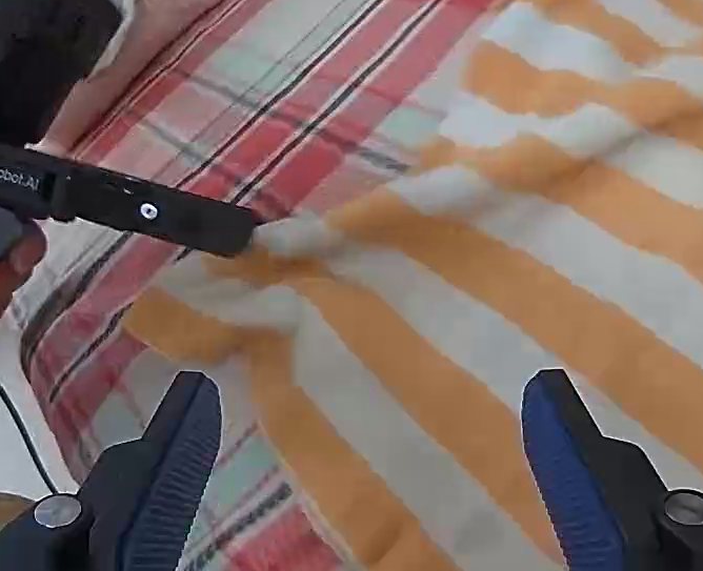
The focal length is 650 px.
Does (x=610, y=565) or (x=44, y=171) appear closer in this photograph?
(x=610, y=565)

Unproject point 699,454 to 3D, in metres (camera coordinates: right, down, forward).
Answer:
(0.111, 0.058, 0.185)

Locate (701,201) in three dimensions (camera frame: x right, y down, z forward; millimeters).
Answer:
(141, -31, 234)

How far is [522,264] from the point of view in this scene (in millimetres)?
255

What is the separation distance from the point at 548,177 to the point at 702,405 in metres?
0.120

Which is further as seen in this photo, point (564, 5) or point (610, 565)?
point (564, 5)

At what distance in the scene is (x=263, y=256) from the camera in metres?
0.294

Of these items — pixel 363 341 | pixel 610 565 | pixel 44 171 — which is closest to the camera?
pixel 610 565

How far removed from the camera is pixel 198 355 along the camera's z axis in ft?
0.937

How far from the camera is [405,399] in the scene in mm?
241

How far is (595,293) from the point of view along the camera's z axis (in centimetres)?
23.7

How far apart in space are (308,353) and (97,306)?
137mm

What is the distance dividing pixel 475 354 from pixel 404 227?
0.068 m

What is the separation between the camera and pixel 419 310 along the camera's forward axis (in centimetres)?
26.1

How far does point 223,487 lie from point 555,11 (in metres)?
0.289

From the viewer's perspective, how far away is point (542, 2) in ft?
1.058

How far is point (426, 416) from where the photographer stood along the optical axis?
0.235 meters

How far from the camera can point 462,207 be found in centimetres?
27.4

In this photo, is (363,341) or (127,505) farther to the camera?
(363,341)

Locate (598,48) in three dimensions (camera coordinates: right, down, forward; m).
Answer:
(0.125, -0.117, 0.295)

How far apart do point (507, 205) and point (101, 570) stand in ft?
0.760

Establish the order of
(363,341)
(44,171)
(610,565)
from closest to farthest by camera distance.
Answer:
(610,565)
(44,171)
(363,341)
